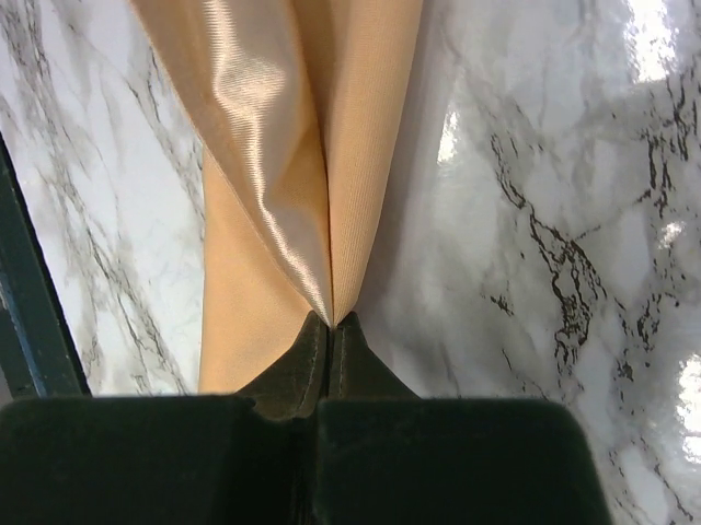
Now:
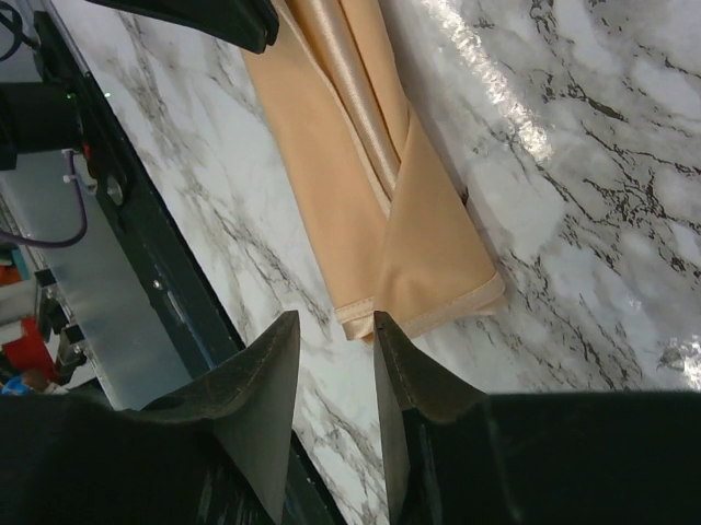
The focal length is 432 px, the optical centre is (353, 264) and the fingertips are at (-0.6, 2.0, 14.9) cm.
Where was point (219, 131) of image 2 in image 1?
[122, 155]
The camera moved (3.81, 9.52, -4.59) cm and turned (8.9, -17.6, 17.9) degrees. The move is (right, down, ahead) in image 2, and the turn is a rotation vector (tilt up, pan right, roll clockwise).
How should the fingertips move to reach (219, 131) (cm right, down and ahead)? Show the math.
Same point in image 1: (122, 155)
Lens distortion: small
With the camera's turn undone = (122, 155) rotated by (-8.9, 17.6, -17.9) degrees = (264, 279)
Shift in y = 279 − 131 = 148 px
Pixels from centre = 279 − 264 = 15 px
Depth = (focal length × move down − pixels from centre × move ahead) / shift = (432 × 9.52 − 15 × (-4.59)) / 148 = (4112.64 − (-68.85)) / 148 = 4181.49 / 148 = 28.3 cm
Right of the camera = (x − centre x) × depth / focal length = (219 − 353) × 28.3 / 432 = -8.8 cm
Down from the camera = (y − centre y) × depth / focal length = (131 − 264) × 28.3 / 432 = -8.7 cm
Offset = (right, down, depth) − fingertips = (-8.8, -8.7, 28.3) − (-0.6, 2.0, 14.9) = (-8.2, -10.7, 13.4) cm
Would closing now pinch that exact spot? no
